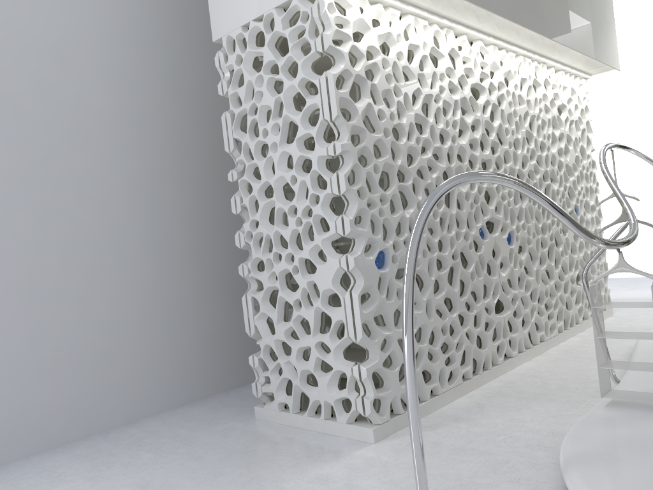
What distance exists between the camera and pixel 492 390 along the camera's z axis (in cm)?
471

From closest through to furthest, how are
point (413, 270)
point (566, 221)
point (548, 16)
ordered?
point (413, 270), point (566, 221), point (548, 16)

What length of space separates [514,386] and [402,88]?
262cm

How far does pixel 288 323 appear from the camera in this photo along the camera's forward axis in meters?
4.32

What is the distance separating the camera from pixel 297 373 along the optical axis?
175 inches

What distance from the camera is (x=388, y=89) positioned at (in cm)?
422

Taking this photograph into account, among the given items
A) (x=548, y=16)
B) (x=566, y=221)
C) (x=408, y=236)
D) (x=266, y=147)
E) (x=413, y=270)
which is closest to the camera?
(x=413, y=270)

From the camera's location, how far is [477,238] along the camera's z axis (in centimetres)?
505

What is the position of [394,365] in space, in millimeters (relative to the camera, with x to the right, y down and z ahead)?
(488, 864, 4065)

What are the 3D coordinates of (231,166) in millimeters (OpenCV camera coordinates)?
(-1001, -820, 5939)

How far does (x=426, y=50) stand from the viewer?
4679mm

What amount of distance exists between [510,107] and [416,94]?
1671mm

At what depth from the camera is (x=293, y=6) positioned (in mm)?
3979

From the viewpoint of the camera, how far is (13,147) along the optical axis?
4419mm

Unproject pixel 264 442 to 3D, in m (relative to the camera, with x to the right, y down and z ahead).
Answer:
(-0.45, 1.42, 4.06)

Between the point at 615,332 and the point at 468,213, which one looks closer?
the point at 615,332

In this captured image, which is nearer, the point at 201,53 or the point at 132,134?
the point at 132,134

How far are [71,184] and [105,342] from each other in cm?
136

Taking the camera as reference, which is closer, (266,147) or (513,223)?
(266,147)

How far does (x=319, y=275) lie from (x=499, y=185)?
2329 millimetres

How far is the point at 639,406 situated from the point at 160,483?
302 centimetres

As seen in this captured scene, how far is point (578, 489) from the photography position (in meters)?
2.59

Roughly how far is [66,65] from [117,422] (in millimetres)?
3065
